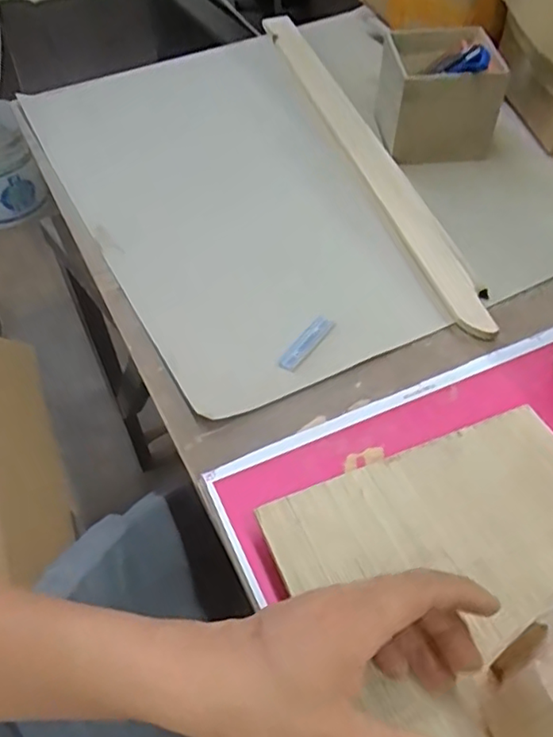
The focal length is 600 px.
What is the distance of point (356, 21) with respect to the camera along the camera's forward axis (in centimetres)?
103.4

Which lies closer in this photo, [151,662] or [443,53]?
[151,662]

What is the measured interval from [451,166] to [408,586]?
64.2 centimetres

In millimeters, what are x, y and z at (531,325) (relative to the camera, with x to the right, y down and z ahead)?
(254, -42, 603)

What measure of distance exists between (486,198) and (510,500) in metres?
0.521

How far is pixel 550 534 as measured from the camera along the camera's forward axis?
42.1cm

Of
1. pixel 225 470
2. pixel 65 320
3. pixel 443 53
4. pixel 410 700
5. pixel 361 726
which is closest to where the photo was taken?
pixel 361 726

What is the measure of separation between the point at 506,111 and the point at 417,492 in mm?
537

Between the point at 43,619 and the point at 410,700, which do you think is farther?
the point at 410,700

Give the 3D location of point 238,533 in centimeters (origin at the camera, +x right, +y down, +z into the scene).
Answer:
(-3.0, 12.8, 46.1)

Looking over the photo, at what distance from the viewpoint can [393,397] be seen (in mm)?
537

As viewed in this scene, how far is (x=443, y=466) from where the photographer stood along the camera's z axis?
46.0 cm

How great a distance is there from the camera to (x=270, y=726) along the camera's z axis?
0.932 feet

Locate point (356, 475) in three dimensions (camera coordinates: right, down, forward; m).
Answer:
(0.061, 0.082, 0.456)

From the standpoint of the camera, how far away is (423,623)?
0.336m

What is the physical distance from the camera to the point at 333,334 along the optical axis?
60.4 cm

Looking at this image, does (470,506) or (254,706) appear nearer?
(254,706)

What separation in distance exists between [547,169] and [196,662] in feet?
2.467

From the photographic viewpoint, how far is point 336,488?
1.476ft

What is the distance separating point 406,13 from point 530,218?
0.381m

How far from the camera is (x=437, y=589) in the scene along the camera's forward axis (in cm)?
30.4

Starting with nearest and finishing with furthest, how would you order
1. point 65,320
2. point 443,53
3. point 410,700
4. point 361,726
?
point 361,726 < point 410,700 < point 443,53 < point 65,320

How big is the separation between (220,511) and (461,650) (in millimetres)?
212
